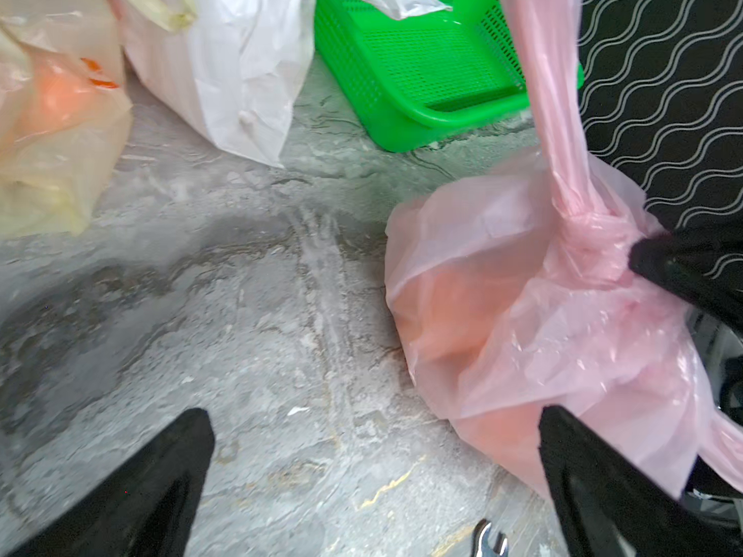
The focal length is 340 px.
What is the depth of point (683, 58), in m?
0.49
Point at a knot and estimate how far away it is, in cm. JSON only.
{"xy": [592, 240], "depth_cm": 17.5}
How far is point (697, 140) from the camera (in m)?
0.51
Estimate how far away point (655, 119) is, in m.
0.54
